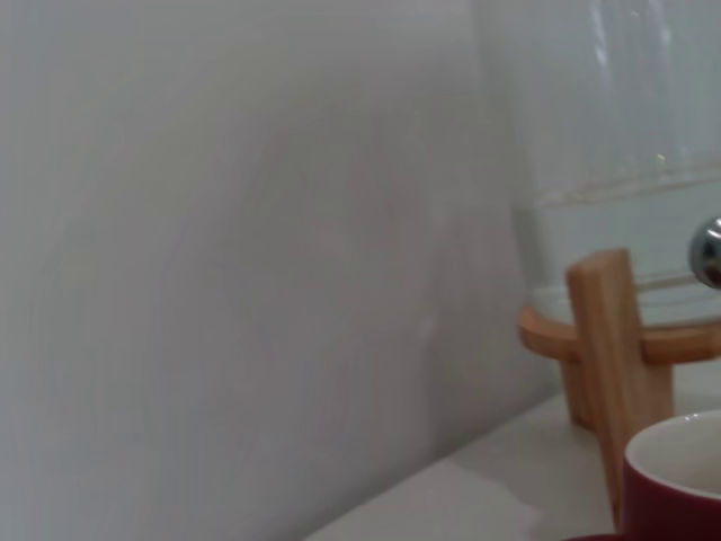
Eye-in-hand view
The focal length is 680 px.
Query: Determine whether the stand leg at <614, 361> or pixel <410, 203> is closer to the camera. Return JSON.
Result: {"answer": "stand leg at <614, 361>"}
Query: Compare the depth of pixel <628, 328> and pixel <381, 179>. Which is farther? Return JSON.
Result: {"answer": "pixel <381, 179>"}
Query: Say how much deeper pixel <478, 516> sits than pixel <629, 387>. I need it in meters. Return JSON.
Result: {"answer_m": 0.093}
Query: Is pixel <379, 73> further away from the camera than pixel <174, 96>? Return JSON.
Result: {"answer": true}
